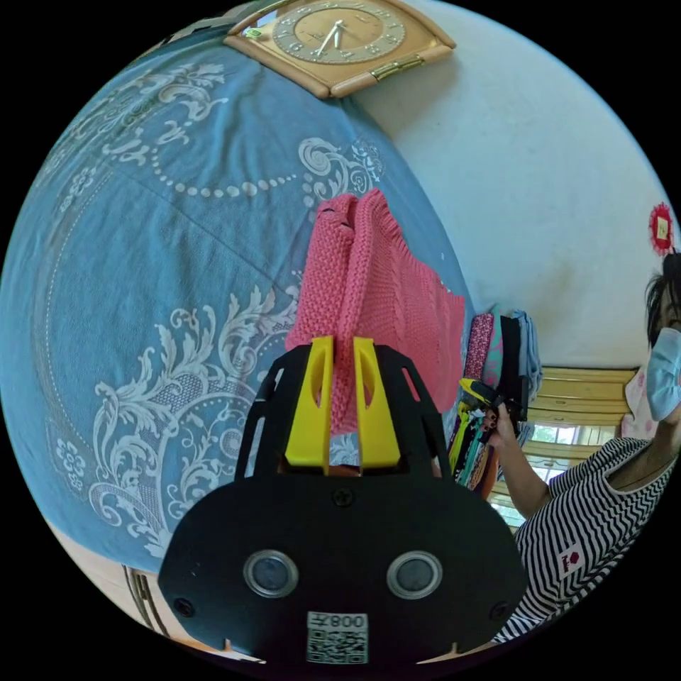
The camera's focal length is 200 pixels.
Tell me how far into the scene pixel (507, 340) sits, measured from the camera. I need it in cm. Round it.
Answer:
92cm
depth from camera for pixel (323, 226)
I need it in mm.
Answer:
260mm
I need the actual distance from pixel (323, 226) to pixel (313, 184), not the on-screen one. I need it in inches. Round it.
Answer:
5in
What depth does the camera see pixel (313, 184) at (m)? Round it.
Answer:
0.28m
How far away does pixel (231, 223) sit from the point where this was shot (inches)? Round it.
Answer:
8in
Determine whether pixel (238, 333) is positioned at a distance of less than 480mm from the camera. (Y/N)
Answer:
Y
